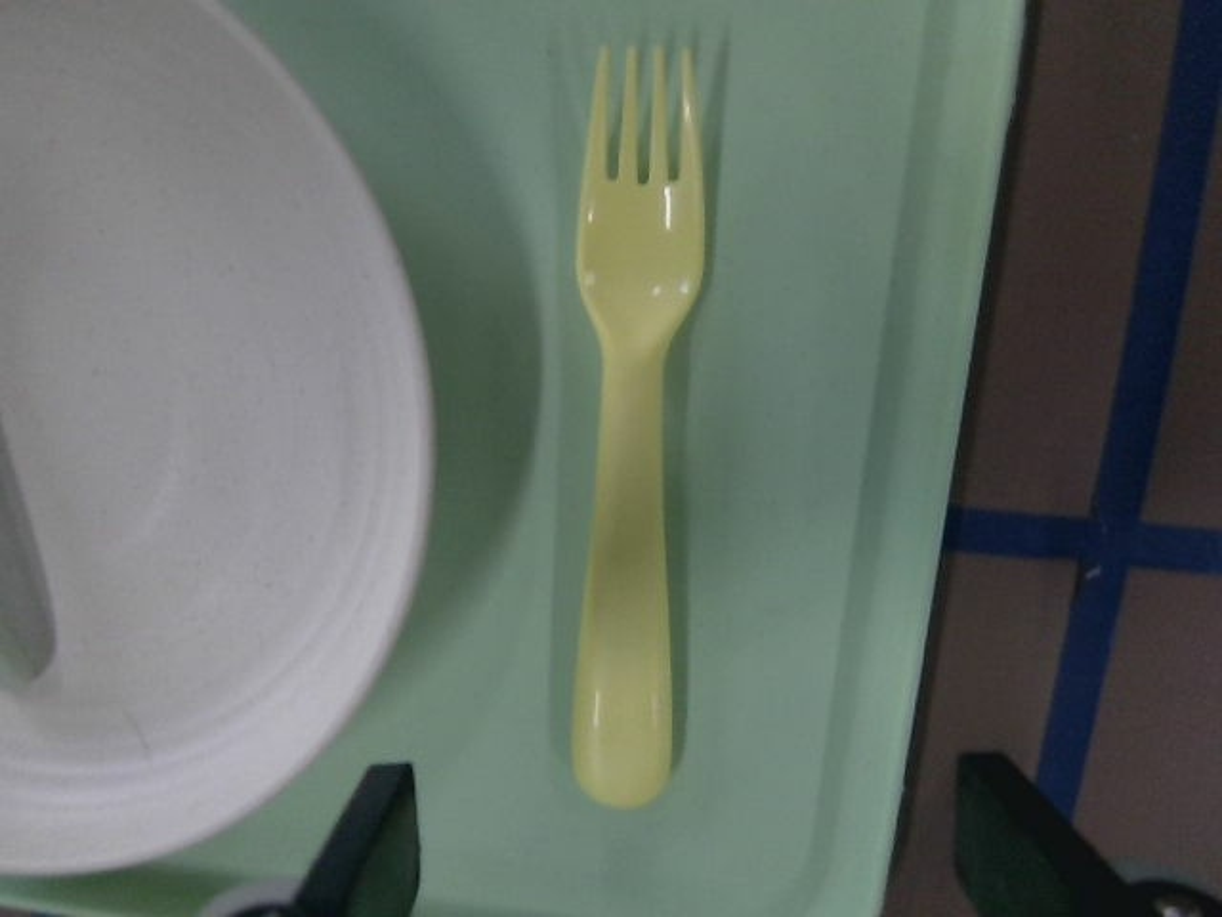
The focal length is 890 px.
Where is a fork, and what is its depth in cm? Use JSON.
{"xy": [638, 220], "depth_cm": 18.0}
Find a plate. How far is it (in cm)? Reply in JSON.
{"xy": [218, 421], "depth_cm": 19.5}
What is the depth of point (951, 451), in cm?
18.0
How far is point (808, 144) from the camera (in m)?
0.177
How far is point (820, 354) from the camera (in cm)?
18.4
